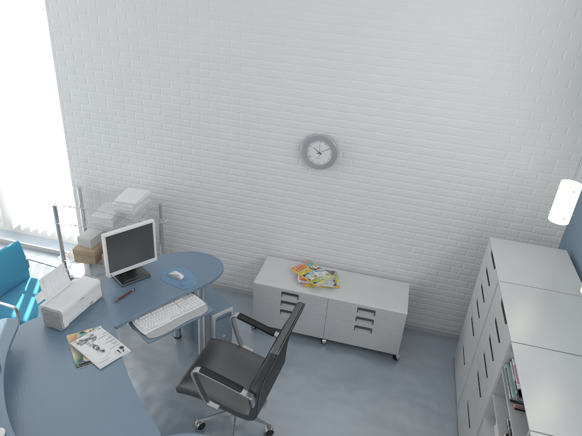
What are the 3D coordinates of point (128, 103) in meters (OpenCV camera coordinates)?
(-1.34, -0.95, 4.14)

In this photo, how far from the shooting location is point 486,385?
2969 millimetres

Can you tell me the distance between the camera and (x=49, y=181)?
4.78 meters

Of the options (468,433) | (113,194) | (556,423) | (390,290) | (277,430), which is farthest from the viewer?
(113,194)

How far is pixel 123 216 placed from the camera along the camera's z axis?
13.6 ft

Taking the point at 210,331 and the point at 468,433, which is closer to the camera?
the point at 468,433

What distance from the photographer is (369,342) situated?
4064 millimetres

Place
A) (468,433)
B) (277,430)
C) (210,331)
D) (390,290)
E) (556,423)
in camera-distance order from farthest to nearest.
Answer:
(390,290) → (210,331) → (277,430) → (468,433) → (556,423)

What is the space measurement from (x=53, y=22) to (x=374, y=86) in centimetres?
258

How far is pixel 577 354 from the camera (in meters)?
2.59

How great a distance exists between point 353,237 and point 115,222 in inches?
79.8

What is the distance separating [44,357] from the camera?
283 centimetres

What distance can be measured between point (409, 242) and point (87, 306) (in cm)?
245

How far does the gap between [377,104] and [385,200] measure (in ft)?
2.53

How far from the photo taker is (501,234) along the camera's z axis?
152 inches

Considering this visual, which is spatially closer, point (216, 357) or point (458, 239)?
point (216, 357)

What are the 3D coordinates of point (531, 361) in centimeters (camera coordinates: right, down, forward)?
(120, 72, 251)

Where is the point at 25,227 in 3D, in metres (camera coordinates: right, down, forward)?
(-2.71, 0.10, 5.16)

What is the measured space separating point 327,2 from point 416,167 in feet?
4.39

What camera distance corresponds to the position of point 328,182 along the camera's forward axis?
403 cm

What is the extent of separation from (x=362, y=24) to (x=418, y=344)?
2600 millimetres

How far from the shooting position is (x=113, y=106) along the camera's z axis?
418 centimetres

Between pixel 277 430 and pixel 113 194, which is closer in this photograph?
pixel 277 430
